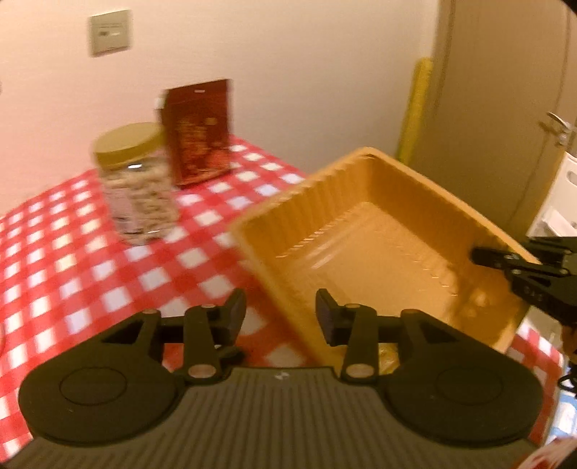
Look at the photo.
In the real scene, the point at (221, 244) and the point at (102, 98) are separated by 0.413 metres, point to point.
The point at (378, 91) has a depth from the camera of 1.018 metres.
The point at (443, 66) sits 1.020 metres from the camera.
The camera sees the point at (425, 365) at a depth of 0.056 metres.
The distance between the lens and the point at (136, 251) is 0.314 metres.
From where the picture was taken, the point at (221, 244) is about 0.334 metres away.
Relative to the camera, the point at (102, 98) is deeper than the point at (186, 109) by 0.071 metres.
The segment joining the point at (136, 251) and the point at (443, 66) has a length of 1.536 metres.
